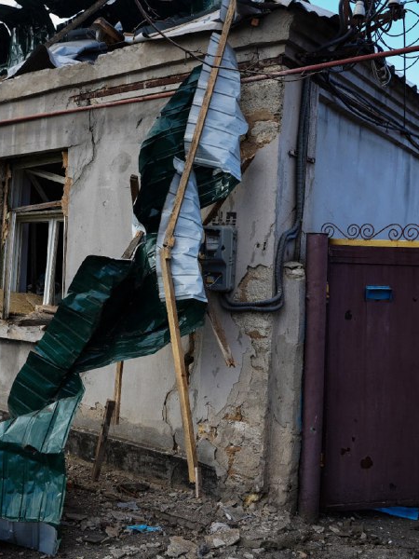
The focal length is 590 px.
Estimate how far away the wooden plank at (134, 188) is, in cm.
449.6
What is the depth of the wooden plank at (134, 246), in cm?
459.4
